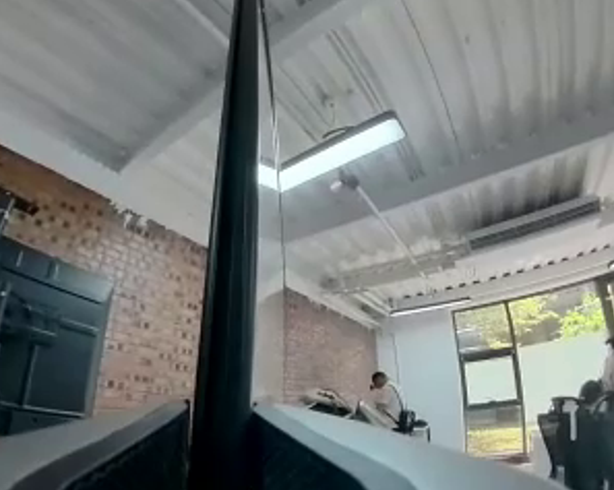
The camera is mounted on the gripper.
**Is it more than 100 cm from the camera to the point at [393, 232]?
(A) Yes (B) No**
A

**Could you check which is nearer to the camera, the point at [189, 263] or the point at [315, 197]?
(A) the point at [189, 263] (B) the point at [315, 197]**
A

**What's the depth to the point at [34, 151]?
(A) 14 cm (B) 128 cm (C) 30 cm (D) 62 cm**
B

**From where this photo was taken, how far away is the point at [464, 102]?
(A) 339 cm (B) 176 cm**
B

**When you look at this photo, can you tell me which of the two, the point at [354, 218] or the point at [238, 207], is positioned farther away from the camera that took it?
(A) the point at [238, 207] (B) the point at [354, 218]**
B

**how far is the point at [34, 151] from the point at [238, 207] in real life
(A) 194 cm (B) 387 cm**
A

